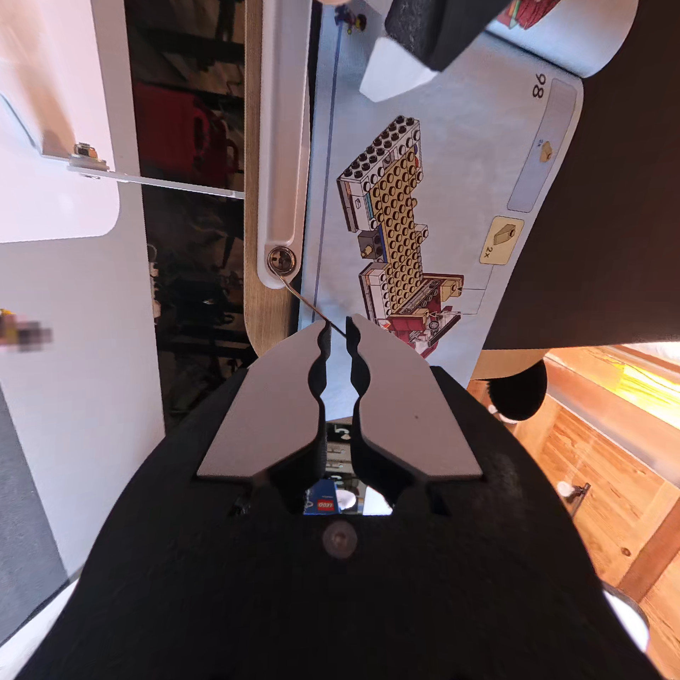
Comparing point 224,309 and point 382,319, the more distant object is point 224,309.
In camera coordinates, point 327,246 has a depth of 4.7 inches.
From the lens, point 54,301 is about 7.4 inches away.
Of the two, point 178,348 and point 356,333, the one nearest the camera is point 356,333.
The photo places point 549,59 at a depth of 4.8 inches.
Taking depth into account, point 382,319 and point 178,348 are 66.9 inches apart.
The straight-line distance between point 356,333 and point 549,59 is 5.6 inches.
